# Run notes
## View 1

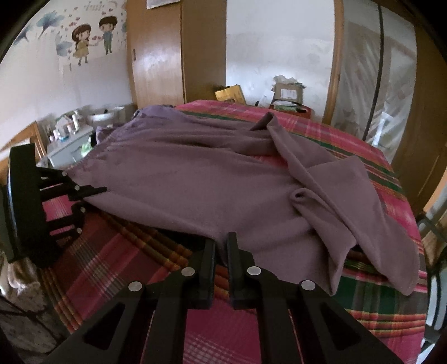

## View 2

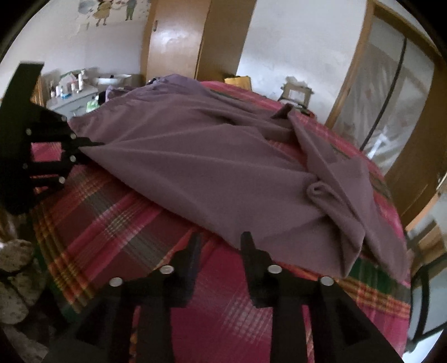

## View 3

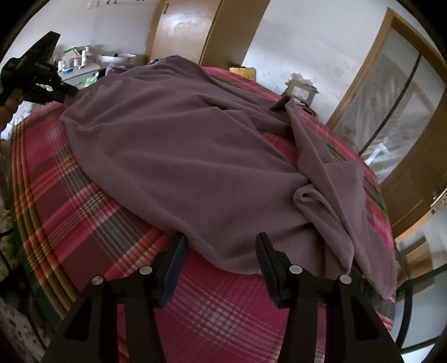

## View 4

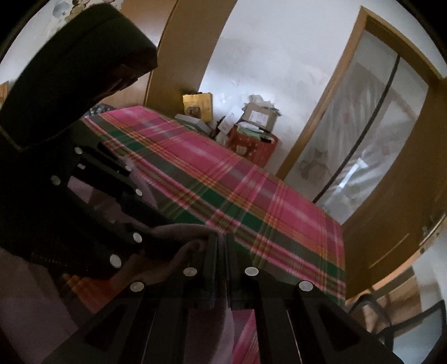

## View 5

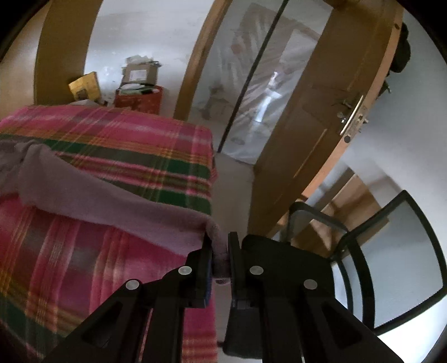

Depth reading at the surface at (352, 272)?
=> Estimated at 19.7 in.
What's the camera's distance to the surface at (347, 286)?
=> Its depth is about 19.1 in.
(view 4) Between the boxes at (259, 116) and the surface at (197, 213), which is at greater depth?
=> The boxes at (259, 116), it's more distant.
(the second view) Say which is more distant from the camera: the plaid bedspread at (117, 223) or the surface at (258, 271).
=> That's the plaid bedspread at (117, 223).
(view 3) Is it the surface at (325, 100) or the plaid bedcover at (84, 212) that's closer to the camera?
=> The plaid bedcover at (84, 212) is in front.
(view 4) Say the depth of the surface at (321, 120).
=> It's roughly 46.4 in from the lens.
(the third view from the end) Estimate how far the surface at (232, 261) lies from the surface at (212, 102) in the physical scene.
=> Roughly 9.5 in.
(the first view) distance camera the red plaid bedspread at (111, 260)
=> Roughly 5.9 in.
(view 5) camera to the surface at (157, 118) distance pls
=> Maybe 14.4 in.
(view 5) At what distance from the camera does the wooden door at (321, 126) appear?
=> Estimated at 24.5 in.
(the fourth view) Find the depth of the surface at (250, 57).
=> 39.7 in or so.
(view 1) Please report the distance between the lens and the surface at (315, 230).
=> Roughly 6.5 in from the viewpoint.
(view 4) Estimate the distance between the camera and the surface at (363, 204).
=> Estimated at 48.2 in.
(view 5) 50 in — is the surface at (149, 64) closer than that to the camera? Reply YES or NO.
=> YES
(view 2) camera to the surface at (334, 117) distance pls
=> Roughly 43.5 in from the viewpoint.
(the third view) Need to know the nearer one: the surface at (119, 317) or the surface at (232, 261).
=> The closer one is the surface at (119, 317).
